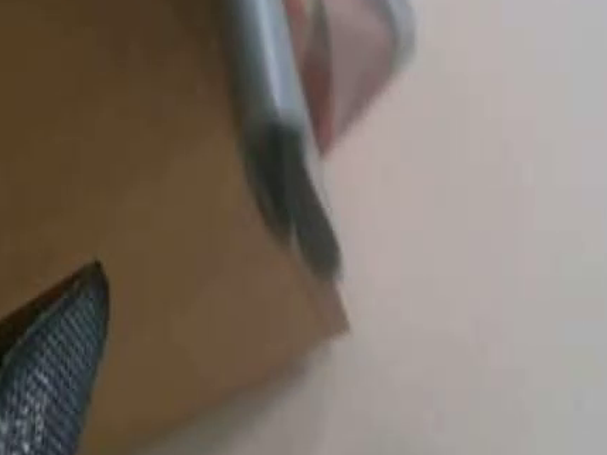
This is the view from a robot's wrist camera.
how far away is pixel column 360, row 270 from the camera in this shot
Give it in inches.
15.9 inches
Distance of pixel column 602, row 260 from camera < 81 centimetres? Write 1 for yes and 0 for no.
1
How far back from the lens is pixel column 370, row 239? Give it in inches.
16.1 inches
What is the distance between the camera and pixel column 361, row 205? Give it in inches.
16.3 inches
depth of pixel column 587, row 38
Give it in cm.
42.0 centimetres
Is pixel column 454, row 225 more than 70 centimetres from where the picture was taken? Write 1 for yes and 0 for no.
0
